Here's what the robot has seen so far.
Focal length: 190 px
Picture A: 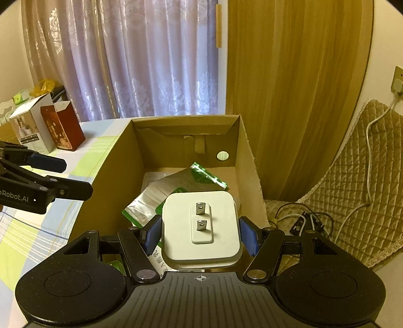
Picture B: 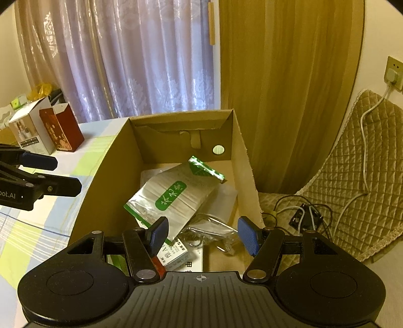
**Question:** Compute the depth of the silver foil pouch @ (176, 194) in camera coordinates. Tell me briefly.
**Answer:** I'd say 10.7 inches.

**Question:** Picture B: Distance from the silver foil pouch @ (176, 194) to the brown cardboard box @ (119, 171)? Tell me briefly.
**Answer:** Around 4.6 inches.

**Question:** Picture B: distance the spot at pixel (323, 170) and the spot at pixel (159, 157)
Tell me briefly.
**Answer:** Somewhere around 24.0 inches.

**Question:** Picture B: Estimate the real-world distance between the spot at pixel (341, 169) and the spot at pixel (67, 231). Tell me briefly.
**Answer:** ~31.7 inches

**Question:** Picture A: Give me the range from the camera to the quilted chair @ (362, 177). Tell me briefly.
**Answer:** It's 16.4 inches away.

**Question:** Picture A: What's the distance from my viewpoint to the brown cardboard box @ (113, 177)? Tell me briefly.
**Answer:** Its depth is about 10.8 inches.

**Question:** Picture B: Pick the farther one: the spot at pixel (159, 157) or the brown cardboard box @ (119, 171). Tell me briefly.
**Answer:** The spot at pixel (159, 157) is more distant.

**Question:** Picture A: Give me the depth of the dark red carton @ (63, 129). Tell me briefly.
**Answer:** 16.9 inches.

